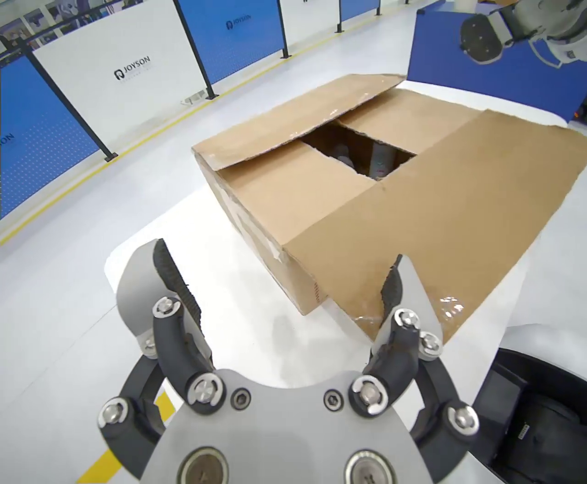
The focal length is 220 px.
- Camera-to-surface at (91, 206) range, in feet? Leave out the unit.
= 5.8
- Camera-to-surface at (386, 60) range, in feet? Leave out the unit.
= 8.7
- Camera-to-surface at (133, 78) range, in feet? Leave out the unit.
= 6.8
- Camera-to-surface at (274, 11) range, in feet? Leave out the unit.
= 9.1
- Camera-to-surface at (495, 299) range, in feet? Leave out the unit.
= 0.9
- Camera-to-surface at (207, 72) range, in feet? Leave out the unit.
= 8.4
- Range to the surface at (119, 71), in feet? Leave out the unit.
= 6.5
